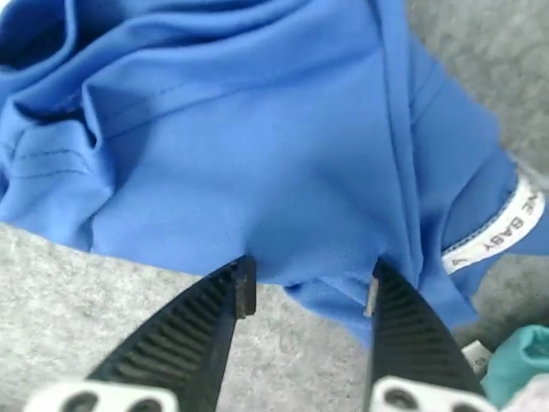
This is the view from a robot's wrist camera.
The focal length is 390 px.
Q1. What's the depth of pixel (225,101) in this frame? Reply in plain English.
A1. 11.1 centimetres.

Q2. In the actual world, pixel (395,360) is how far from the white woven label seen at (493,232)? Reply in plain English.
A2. Straight line: 6.1 centimetres.

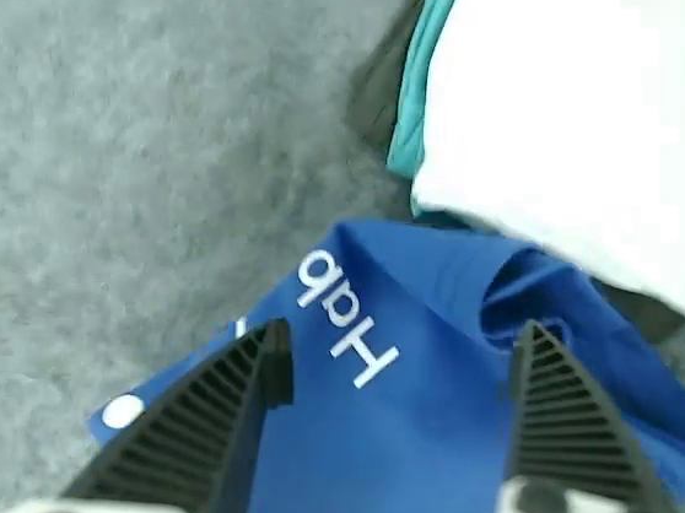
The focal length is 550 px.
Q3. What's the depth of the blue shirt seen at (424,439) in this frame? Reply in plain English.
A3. 21.8 centimetres.

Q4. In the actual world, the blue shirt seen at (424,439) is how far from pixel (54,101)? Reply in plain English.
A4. Straight line: 21.8 centimetres.

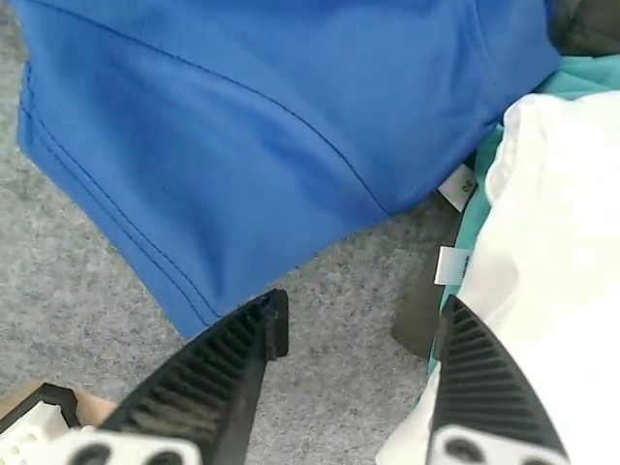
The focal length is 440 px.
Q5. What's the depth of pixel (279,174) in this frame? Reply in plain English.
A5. 17.0 centimetres.

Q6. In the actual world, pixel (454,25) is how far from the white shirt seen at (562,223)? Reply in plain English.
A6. Straight line: 7.6 centimetres.

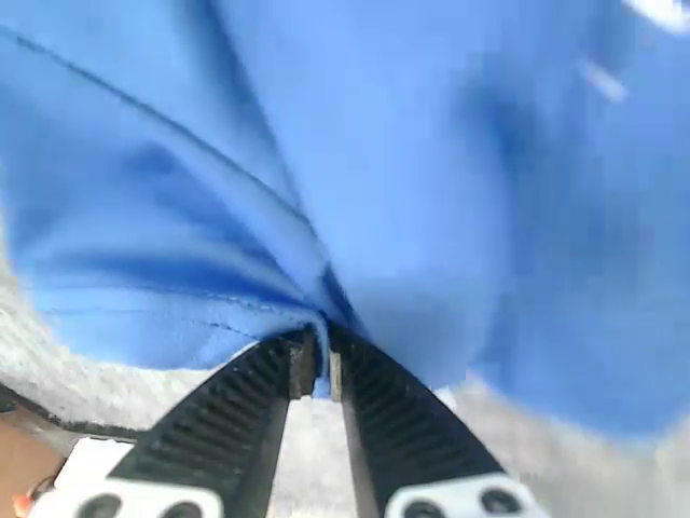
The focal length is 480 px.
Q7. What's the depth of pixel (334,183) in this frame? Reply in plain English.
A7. 11.6 centimetres.

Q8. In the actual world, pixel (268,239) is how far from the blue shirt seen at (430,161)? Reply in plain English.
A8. Straight line: 4.9 centimetres.

